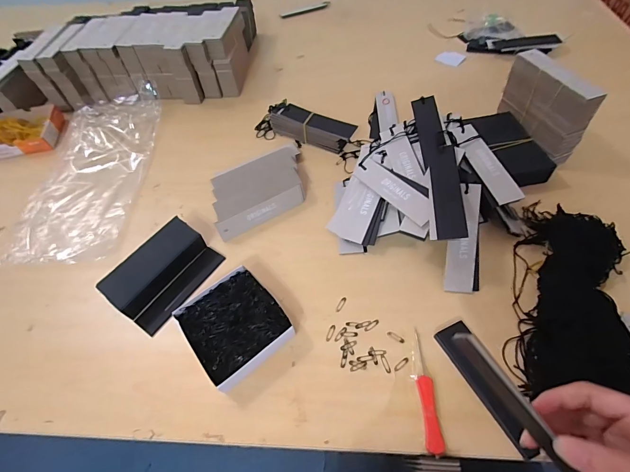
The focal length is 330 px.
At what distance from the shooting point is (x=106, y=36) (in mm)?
601

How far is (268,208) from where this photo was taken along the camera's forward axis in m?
0.47

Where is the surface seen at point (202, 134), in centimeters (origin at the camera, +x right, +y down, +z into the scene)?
(-20.3, -18.3, 59.8)

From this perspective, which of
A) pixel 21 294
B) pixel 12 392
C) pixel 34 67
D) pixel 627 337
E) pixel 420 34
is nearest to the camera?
pixel 627 337

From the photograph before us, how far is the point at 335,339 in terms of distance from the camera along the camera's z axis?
366 millimetres

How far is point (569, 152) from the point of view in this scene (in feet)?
1.55

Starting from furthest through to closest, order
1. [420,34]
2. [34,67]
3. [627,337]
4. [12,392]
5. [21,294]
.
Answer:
[420,34] → [34,67] → [21,294] → [12,392] → [627,337]

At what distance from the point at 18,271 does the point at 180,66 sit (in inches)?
16.09

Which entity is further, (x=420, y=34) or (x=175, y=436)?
(x=420, y=34)

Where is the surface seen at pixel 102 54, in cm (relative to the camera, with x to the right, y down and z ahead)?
(-38.2, -32.6, 59.6)

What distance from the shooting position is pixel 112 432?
0.33 meters

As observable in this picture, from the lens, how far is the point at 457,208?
367 millimetres

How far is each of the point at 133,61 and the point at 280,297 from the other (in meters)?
0.53

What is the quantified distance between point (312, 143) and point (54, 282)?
408mm

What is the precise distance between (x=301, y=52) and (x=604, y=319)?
70.5cm

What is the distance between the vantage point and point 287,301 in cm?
39.6

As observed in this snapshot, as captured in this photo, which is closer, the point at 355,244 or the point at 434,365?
the point at 434,365

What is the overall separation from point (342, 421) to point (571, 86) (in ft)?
1.62

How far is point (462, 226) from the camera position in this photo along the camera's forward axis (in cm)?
35.7

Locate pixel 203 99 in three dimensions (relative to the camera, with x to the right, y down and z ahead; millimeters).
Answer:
(-216, -265, 643)

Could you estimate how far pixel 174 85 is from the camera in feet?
2.08

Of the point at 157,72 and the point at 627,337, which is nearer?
the point at 627,337

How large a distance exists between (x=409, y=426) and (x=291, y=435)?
114 mm
